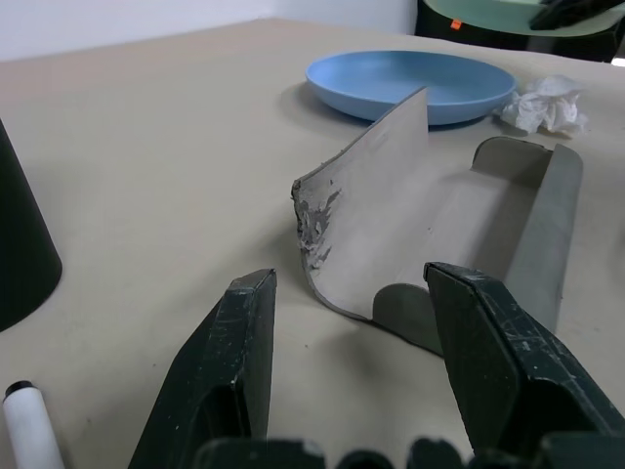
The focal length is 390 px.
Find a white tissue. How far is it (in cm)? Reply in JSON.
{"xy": [548, 103], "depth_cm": 29.1}
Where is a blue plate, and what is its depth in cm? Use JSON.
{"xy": [361, 83], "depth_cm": 38.7}
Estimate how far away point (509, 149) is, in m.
0.22
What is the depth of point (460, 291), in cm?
8.4
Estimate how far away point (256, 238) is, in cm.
18.6
